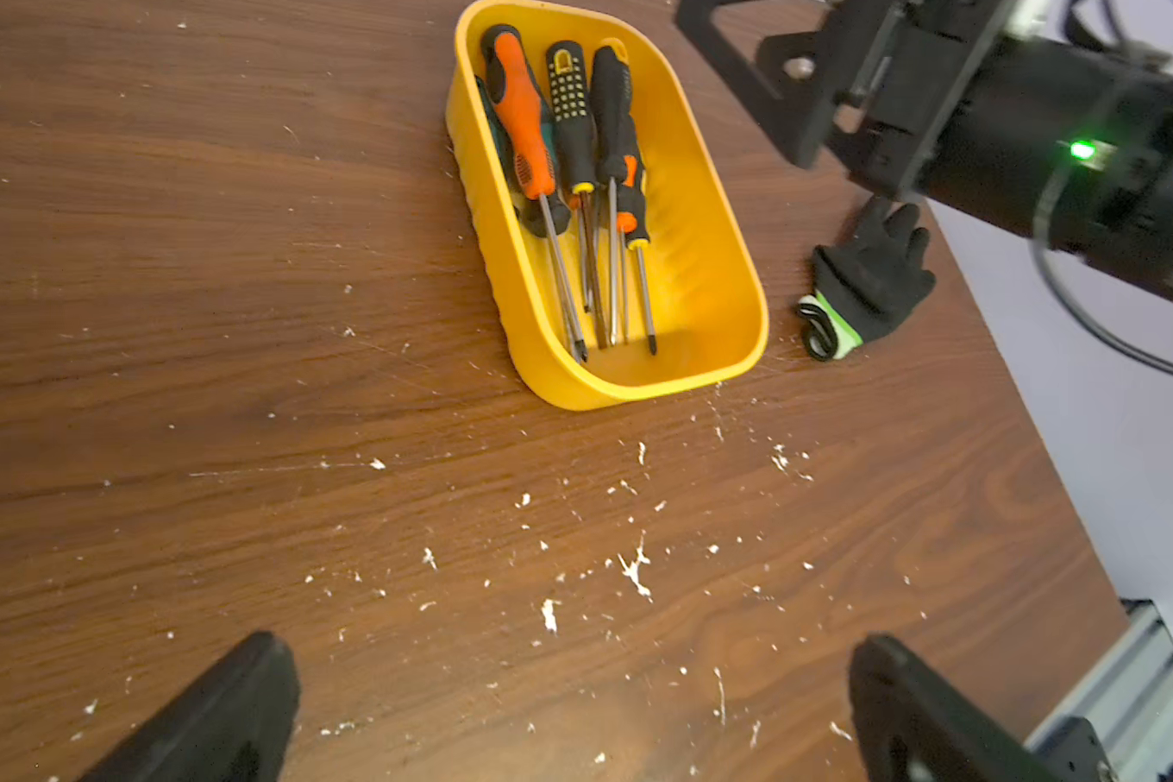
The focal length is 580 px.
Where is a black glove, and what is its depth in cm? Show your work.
Pixel: (876, 280)
Endpoints: (832, 246), (902, 322)
Size in pixels = sqrt((902 - 832)^2 + (322 - 246)^2) = 103 px
True size: about 8.9 cm
Depth = focal length * true size / size in pixels = 580 * 8.9 / 103 = 50.1 cm
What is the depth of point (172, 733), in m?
0.07
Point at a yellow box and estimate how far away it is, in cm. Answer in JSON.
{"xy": [704, 280], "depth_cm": 39.9}
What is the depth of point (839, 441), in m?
0.45
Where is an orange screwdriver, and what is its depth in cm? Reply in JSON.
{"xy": [514, 92], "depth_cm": 35.3}
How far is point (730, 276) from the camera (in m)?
0.38
